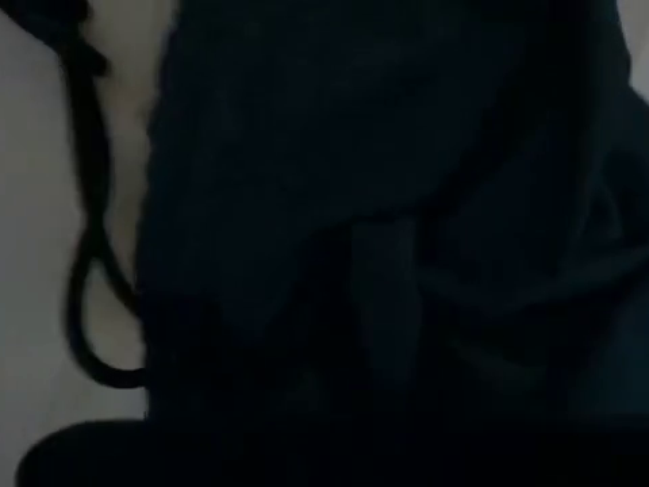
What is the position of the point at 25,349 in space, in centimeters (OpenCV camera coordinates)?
(-9.8, 3.5, 14.4)

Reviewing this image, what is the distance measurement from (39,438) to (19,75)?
0.389 feet

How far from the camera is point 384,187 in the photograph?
0.168 m

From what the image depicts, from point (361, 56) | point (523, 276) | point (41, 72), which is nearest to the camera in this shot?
point (41, 72)

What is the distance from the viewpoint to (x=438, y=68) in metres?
0.167

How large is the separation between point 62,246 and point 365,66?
0.391 ft

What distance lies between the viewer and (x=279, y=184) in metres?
0.156

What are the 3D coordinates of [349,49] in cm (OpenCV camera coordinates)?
(0.9, -6.8, 15.4)

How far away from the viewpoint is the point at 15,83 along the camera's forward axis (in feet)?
0.430

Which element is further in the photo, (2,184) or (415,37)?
(415,37)

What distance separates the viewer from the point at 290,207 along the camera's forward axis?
6.24 inches

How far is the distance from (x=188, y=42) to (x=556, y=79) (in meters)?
0.144

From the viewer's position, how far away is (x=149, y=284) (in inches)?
5.89

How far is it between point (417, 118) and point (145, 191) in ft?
0.335

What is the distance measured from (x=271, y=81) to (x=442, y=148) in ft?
0.233

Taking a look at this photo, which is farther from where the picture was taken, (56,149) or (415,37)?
(415,37)

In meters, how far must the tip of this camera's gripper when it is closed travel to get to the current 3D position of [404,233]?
0.070

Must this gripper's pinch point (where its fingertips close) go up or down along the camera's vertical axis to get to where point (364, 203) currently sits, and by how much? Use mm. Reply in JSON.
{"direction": "up", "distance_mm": 35}

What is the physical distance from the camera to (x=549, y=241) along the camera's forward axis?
0.609 ft

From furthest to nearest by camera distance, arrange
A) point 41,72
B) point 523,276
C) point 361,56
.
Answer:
point 523,276 → point 361,56 → point 41,72

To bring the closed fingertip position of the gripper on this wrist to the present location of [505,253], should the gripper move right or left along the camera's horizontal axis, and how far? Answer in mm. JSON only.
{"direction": "right", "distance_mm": 64}

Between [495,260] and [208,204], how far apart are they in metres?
0.118

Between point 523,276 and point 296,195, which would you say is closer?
point 296,195

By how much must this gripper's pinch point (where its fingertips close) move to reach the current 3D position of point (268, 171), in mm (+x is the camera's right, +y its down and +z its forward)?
(-32, -46, 46)

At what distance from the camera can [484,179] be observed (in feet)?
0.586

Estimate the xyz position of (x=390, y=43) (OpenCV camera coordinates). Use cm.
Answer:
(2.4, -7.2, 15.9)

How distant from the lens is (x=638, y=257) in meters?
0.203
